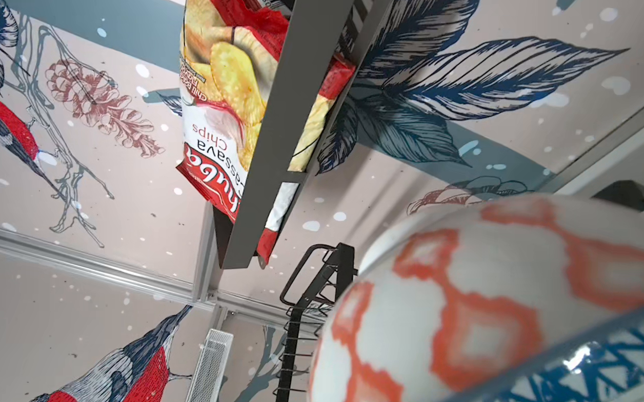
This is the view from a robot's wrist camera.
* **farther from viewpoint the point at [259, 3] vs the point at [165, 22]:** The point at [165, 22].
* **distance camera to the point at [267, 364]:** 82.9 centimetres.
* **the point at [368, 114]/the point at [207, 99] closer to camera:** The point at [207, 99].
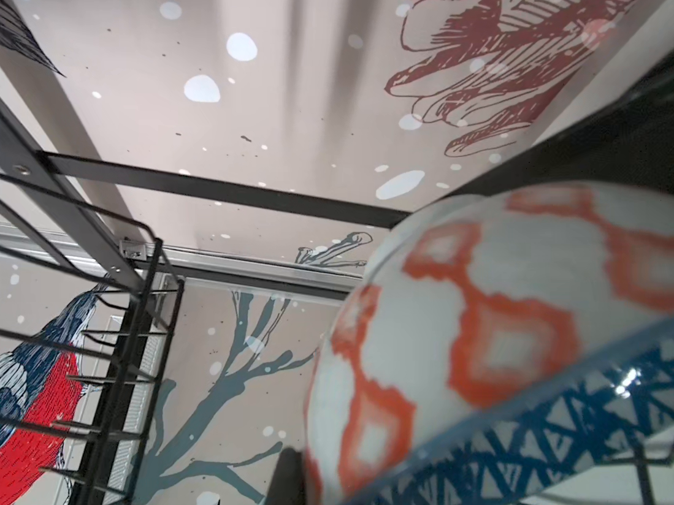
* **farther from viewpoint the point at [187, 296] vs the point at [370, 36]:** The point at [187, 296].
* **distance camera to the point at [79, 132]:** 39.6 centimetres.
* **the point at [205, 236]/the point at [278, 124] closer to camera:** The point at [278, 124].
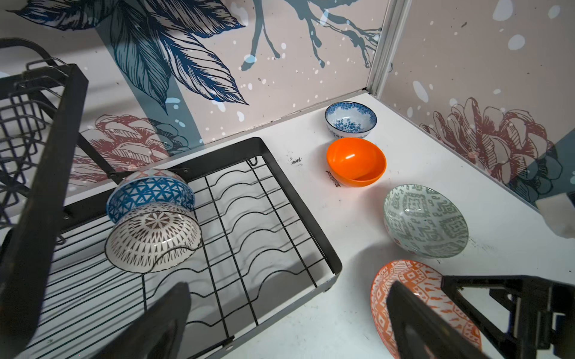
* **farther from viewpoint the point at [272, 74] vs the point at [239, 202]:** The point at [272, 74].
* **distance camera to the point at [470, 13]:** 41.5 centimetres.
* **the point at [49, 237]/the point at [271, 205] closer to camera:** The point at [49, 237].
